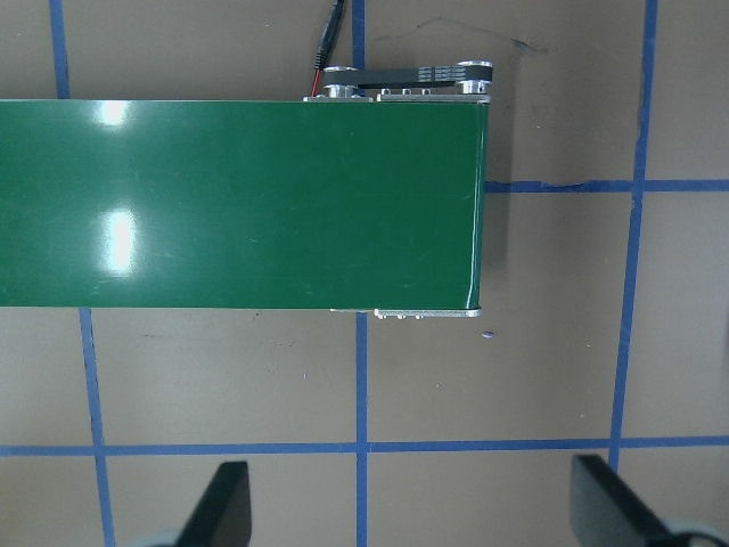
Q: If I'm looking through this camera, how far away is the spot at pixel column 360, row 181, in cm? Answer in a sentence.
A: The estimated depth of the spot at pixel column 360, row 181 from the camera is 37.9 cm.
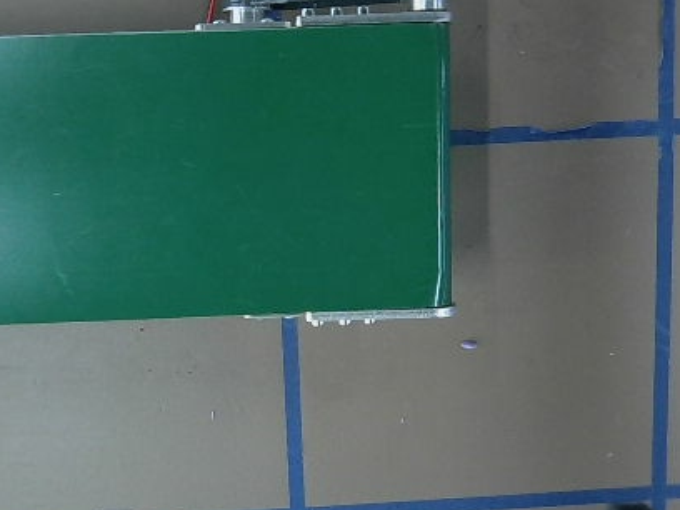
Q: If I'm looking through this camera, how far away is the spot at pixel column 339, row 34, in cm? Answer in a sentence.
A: The estimated depth of the spot at pixel column 339, row 34 from the camera is 39.2 cm.
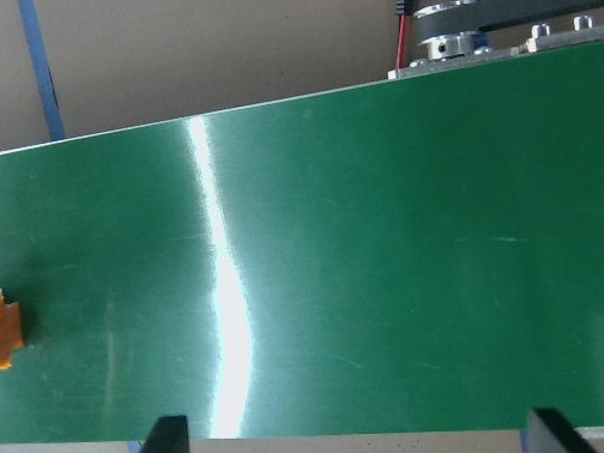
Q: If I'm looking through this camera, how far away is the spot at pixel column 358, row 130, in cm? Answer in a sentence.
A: The estimated depth of the spot at pixel column 358, row 130 from the camera is 22.2 cm.
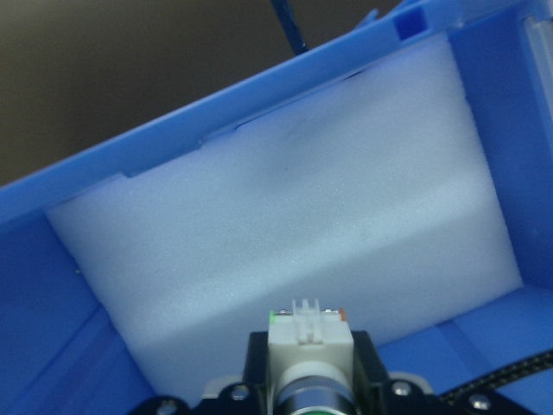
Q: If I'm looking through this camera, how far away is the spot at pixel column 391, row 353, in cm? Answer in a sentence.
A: The estimated depth of the spot at pixel column 391, row 353 from the camera is 27.4 cm.
